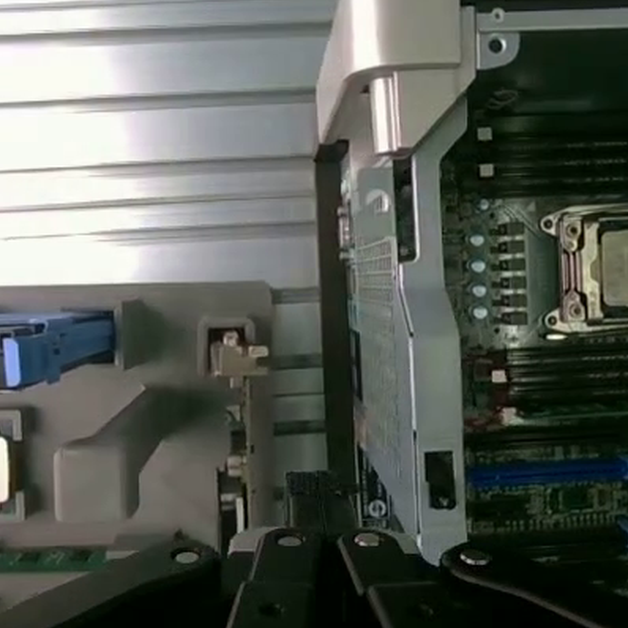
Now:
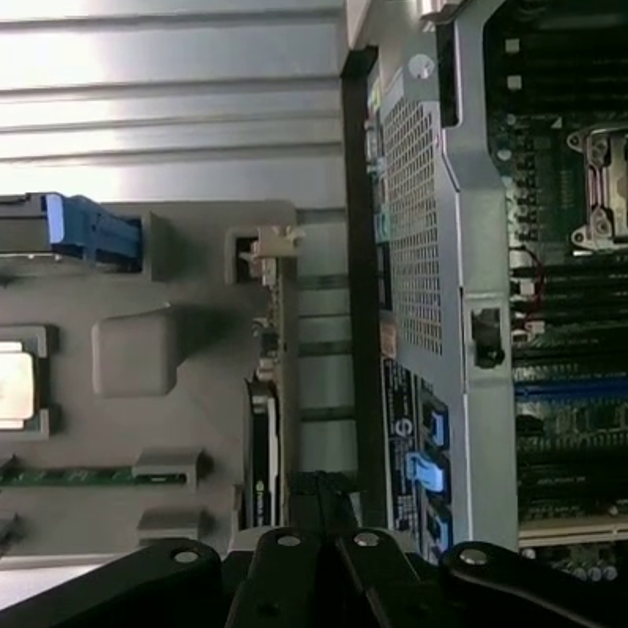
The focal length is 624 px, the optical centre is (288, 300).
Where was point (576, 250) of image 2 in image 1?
[549, 333]
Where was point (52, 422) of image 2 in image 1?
[28, 503]
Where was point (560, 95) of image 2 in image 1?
[534, 179]
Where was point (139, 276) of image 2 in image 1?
[112, 367]
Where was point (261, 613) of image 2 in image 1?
on the gripper
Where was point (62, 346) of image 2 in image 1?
[38, 426]
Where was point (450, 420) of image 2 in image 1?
hidden
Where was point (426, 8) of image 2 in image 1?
[382, 146]
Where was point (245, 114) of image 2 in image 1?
[220, 195]
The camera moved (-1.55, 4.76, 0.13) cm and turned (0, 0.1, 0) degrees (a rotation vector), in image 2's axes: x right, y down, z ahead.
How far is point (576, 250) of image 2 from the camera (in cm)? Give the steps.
Match in image 1: (549, 333)
Lens distortion: small
With the camera's turn undone = (549, 333) rotated by (0, -0.1, 0) degrees = (548, 333)
Disparity in y = 333 - 250 = 83 px
Pixels from centre = 333 - 300 = 33 px
Depth = (focal length × move down - pixels from centre × move ahead) / disparity = (624 × 4.76 - 33 × 0.13) / 83 = (2970.24 - 4.29) / 83 = 2965.95 / 83 = 35.7 cm
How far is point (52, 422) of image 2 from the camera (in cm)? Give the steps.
Match in image 1: (28, 503)
Lens distortion: small
With the camera's turn undone = (28, 503) rotated by (0, -0.1, 0) degrees = (27, 503)
Disparity in y = 503 - 422 = 81 px
Pixels from centre = 503 - 300 = 203 px
Depth = (focal length × move down - pixels from centre × move ahead) / disparity = (624 × 4.76 - 203 × 0.13) / 81 = (2970.24 - 26.39) / 81 = 2943.85 / 81 = 36.3 cm
